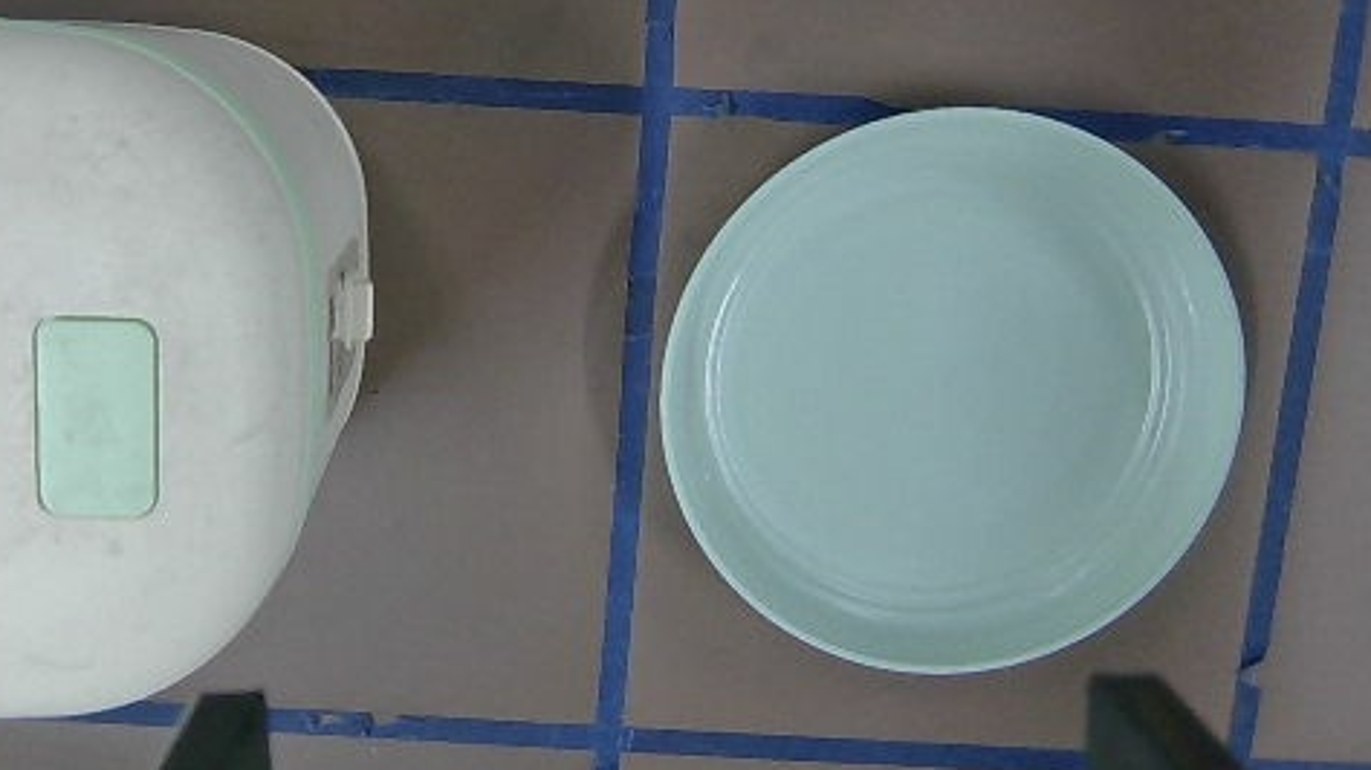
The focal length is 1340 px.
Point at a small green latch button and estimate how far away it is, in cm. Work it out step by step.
Location: (96, 363)
Edges: (96, 319), (96, 516)
Size in pixels = 516 - 319 = 197 px
True size ≈ 4.4 cm
Depth = focal length × true size / size in pixels = 1340 × 4.4 / 197 = 29.9 cm
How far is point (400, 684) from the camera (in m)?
0.502
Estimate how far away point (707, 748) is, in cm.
50.7
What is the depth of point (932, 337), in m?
0.473
